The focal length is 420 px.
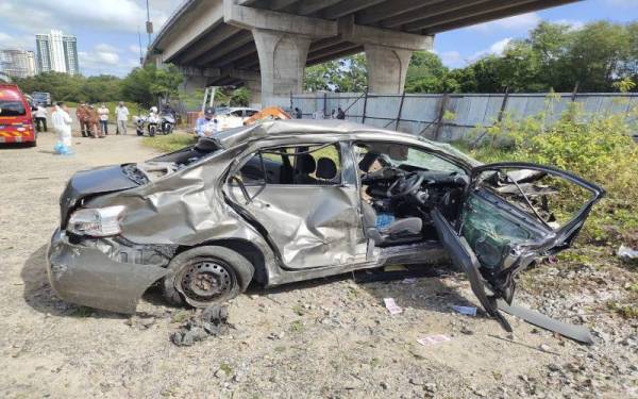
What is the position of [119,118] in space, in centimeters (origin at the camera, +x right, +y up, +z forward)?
(-985, 399, 2064)

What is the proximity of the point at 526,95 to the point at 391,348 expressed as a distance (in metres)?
12.0

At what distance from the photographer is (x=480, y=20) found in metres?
24.3

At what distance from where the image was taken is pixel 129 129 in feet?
84.0

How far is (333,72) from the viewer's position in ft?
232

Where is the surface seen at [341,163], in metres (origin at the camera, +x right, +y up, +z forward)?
(0.20, 0.32, 3.72)

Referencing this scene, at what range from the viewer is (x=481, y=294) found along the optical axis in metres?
3.30

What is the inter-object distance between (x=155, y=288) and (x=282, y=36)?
24694 mm

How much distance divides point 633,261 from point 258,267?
383cm

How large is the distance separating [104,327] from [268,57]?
973 inches

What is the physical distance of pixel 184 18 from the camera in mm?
30812

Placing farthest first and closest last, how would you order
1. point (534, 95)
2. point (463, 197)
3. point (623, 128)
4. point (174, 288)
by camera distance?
point (534, 95)
point (623, 128)
point (463, 197)
point (174, 288)

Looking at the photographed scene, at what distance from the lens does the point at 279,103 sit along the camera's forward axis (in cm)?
2691

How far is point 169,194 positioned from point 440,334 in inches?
91.5

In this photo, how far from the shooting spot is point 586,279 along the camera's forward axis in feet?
13.4

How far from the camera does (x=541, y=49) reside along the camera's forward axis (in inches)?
1631

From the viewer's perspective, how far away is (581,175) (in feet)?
22.5

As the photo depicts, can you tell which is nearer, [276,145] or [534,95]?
[276,145]

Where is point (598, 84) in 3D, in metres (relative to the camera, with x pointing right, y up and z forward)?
(24.61, 10.13, 36.84)

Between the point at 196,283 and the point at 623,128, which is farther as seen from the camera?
the point at 623,128

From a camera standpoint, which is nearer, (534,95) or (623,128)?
(623,128)

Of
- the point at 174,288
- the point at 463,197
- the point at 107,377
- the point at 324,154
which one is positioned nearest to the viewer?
the point at 107,377

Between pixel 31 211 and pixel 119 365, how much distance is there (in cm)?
464
